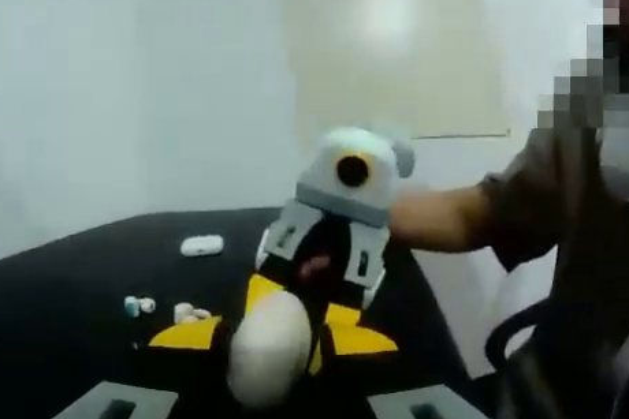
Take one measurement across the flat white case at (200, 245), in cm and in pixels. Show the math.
True size: about 6.0 cm
Endpoints: (179, 247), (223, 244)
Apparent size = sqrt((223 - 179)^2 + (247 - 244)^2) = 44 px
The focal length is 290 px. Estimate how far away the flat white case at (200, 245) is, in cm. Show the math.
Distance from the camera = focal length * true size / apparent size = 290 * 6.0 / 44 = 39.5 cm
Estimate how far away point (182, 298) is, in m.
0.244
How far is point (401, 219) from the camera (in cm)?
30.3
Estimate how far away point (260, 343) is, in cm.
10.0
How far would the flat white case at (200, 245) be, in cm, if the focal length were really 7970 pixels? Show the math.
Distance from the camera = focal length * true size / apparent size = 7970 * 6.0 / 44 = 1086.8 cm
